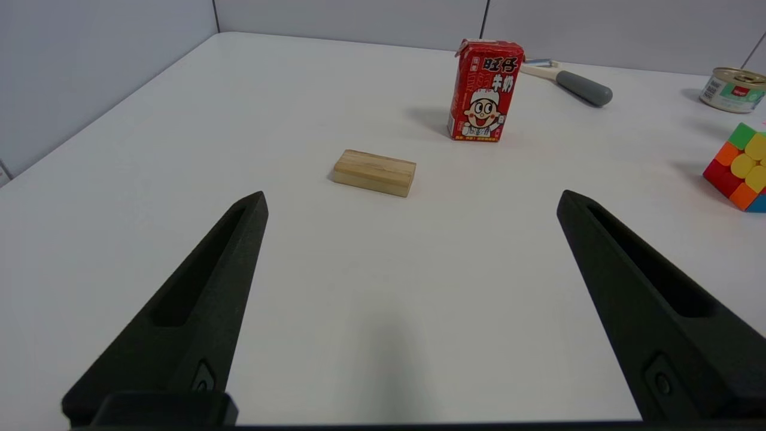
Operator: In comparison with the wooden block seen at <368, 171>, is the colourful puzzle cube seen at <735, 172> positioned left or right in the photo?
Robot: Right
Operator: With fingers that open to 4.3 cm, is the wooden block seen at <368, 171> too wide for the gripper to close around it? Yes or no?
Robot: No
